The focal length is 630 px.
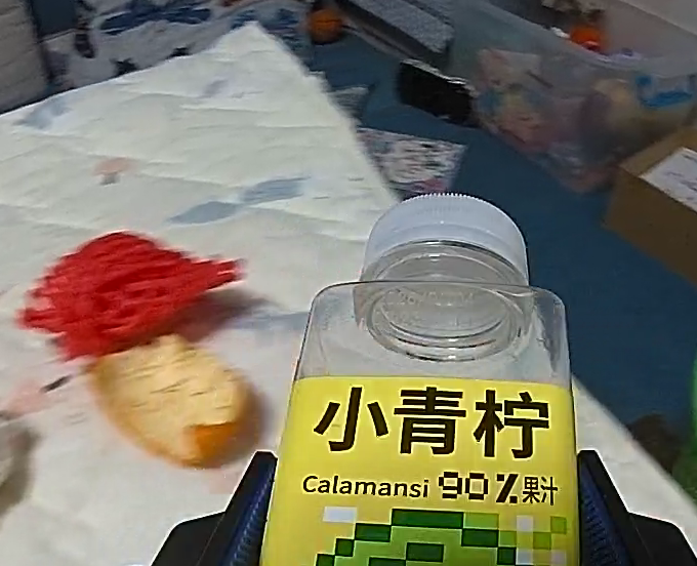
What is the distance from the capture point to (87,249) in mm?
272

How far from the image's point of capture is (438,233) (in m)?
0.14

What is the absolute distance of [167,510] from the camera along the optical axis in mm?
233

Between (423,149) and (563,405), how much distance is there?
0.97 m

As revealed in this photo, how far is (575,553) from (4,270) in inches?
14.14

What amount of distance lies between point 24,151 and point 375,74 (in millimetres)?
979

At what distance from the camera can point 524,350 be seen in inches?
4.41

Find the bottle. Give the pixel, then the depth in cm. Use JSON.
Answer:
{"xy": [423, 532], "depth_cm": 8.9}

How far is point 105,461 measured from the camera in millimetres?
248

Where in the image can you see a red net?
(126,296)

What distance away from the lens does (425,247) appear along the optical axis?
13.5 cm

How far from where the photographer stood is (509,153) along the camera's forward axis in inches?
40.82

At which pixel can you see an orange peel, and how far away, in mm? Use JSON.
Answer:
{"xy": [172, 399], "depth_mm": 250}

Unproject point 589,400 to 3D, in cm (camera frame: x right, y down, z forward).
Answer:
(11.1, 5.4, 27.3)

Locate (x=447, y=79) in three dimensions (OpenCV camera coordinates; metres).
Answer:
(0.174, -0.372, 1.099)

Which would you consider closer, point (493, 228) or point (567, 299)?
point (493, 228)

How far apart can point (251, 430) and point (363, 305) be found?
0.16m

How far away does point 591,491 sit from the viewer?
96 millimetres

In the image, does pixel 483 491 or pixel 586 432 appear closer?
pixel 483 491

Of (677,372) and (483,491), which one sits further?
(677,372)
